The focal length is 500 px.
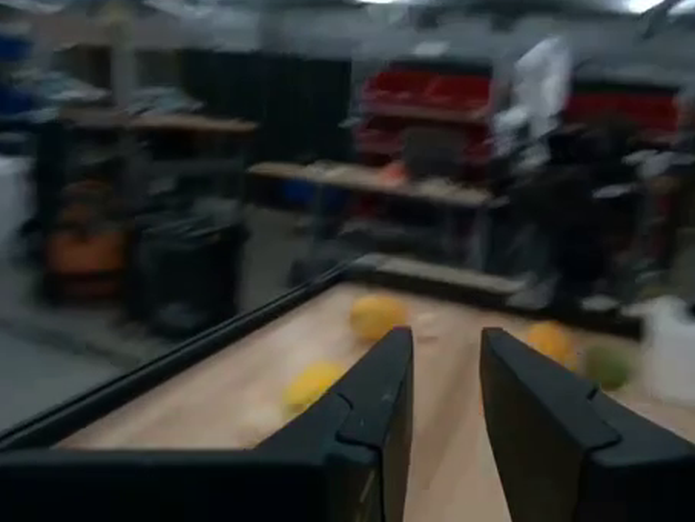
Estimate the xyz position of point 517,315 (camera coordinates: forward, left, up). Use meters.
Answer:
(0.722, -0.256, -0.082)

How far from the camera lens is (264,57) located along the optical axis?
409.6cm

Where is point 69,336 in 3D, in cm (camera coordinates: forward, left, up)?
(241.4, 125.3, -34.7)

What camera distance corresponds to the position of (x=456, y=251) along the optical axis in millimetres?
3419

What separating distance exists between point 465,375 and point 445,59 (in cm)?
365.8

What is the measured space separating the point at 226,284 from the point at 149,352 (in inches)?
19.07

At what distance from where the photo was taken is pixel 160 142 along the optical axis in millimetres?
3750

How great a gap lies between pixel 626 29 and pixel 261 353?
13.609 feet

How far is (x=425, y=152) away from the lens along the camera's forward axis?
3293mm

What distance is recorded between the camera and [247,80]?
13.581ft

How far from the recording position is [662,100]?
10.333 feet

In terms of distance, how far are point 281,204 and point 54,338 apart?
8.014 ft

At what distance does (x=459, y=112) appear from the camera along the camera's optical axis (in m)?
3.441

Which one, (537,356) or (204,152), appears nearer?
(537,356)

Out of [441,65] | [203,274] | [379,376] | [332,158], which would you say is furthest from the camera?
[332,158]

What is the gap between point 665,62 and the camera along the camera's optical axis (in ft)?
11.554

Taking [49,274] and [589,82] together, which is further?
[589,82]

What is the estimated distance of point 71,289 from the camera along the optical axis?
9.105 feet

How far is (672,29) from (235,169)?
11.562ft

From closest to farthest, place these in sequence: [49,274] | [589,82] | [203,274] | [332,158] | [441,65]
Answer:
[203,274] → [49,274] → [589,82] → [441,65] → [332,158]

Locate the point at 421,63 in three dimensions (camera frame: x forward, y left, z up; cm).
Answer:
(364.5, -54.9, 145.7)

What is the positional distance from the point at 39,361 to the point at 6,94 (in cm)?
212.0

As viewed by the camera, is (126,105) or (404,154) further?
(126,105)
